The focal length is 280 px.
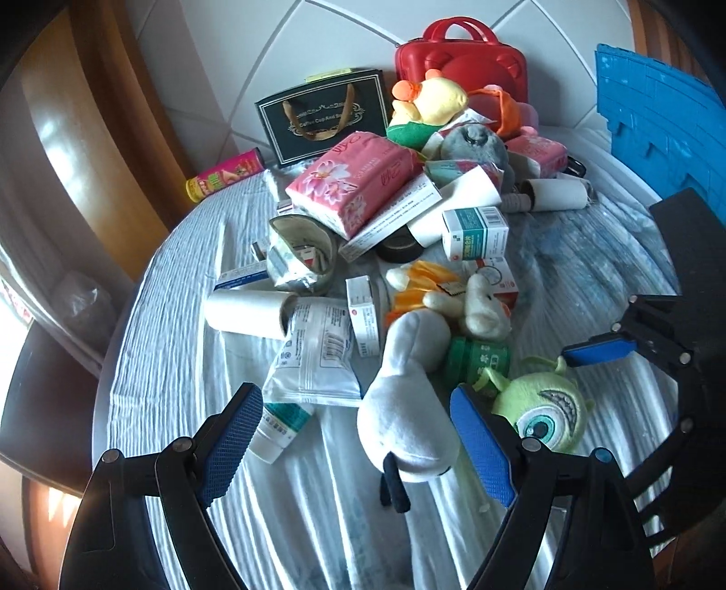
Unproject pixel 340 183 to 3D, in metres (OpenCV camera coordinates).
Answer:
(-0.017, -0.122, 0.249)

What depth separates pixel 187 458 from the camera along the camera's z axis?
64 millimetres

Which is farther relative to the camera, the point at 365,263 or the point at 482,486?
the point at 365,263

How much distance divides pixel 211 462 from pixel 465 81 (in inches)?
25.54

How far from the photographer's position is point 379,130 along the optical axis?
0.520 meters

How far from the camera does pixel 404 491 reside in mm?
118

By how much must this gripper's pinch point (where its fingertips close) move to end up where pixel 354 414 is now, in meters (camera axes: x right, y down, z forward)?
(-0.002, 0.043, 0.069)

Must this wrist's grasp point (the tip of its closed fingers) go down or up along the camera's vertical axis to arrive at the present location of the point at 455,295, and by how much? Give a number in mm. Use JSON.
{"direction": "up", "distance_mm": 46}

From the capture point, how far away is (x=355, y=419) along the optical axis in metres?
0.197

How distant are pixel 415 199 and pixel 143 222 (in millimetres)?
778

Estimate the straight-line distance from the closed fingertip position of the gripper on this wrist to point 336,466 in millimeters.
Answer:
82

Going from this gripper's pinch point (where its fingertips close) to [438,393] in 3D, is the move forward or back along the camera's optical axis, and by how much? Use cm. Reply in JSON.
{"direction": "forward", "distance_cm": 5.0}

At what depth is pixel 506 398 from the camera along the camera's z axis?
0.488 ft

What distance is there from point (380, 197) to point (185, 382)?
287mm

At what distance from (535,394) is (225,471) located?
0.524ft

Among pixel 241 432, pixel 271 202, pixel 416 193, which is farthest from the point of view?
pixel 271 202

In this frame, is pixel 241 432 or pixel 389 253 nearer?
pixel 241 432

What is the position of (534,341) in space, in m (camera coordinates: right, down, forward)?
(0.150, 0.026, 0.203)

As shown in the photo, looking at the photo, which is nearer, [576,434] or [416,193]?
[576,434]

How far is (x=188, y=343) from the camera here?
29.5 centimetres

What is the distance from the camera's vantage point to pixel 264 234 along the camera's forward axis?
0.401 meters

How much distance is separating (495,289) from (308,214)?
20.8cm

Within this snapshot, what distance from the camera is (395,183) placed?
0.272 meters

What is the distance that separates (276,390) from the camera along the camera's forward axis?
0.613ft

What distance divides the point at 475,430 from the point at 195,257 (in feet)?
1.583

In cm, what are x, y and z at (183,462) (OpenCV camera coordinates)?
(-5.1, 4.5, 6.2)

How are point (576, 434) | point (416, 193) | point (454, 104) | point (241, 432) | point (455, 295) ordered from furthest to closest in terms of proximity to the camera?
1. point (454, 104)
2. point (416, 193)
3. point (455, 295)
4. point (576, 434)
5. point (241, 432)
